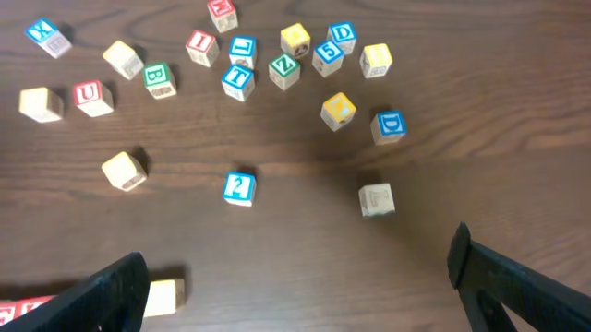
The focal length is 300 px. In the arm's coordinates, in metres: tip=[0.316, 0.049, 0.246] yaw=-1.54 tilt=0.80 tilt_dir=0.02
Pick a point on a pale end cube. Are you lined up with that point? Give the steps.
Pale end cube: at (165, 297)
Spot straight below the gripper: (289, 278)
Offset right in the image ≈ -0.122 m
Offset up in the image ≈ -0.019 m
Image right, in the arm's axes = (cos(yaw), sin(yaw)) = (cos(-1.54), sin(-1.54)) = (0.031, -1.000)
Image up, in the arm's axes = (-sin(yaw), cos(yaw)) = (1.000, 0.031)
Move = offset right × image right + offset up × image up = -0.122 × (0.031, -1.000) + (-0.019) × (1.000, 0.031) = (-0.023, 0.121) m
New position = tip + move = (0.316, 0.049) + (-0.023, 0.121) = (0.293, 0.170) m
Length of the move = √((-0.023)² + 0.121²) = 0.123 m
Lined up (within 0.02 m)? 0.123 ≥ 0.02, so no
